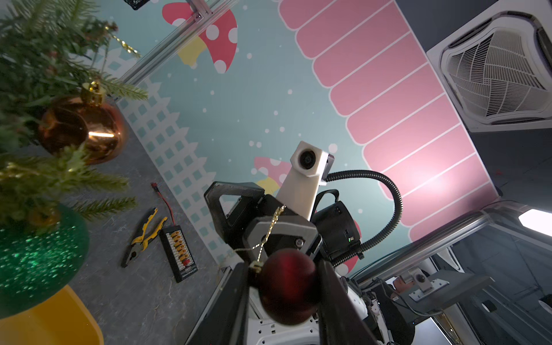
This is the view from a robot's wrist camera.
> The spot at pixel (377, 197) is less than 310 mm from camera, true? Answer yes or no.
No
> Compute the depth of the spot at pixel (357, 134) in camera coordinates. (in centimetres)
Around 62.1 cm.
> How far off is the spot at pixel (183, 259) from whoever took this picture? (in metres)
The spot at pixel (183, 259) sits about 0.563 m away.
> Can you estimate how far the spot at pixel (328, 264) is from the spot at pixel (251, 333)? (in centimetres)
Approximately 44.2 cm.
